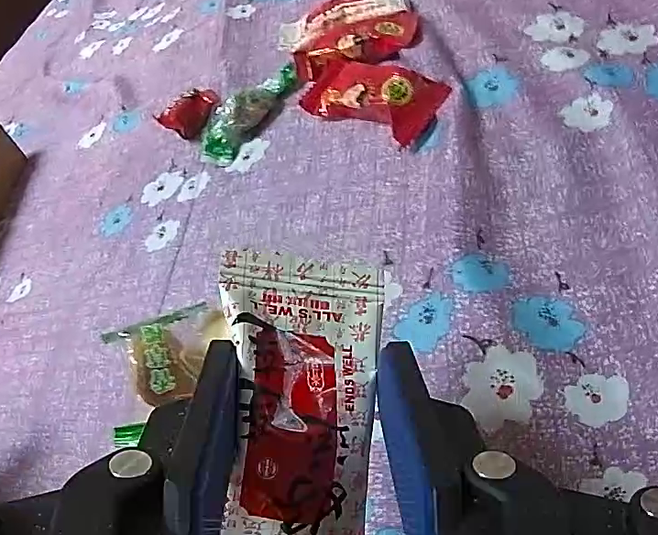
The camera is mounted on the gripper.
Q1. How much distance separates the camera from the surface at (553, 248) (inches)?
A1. I'd estimate 6.9 inches.

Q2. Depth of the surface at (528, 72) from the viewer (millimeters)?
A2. Depth: 221 millimeters.

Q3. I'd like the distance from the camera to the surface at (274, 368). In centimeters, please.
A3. I'd estimate 11.9 centimeters.

